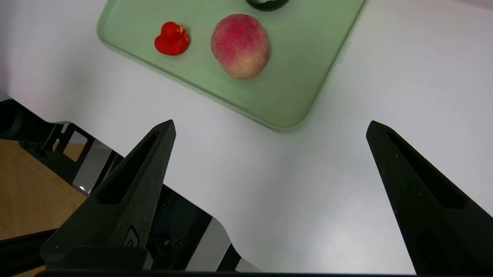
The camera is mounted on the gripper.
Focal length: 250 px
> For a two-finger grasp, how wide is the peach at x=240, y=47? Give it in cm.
6.6
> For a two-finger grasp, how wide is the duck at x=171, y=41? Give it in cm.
4.0
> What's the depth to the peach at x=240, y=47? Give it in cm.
28.0
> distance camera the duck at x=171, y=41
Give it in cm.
35.1
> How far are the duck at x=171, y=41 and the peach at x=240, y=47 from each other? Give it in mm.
126
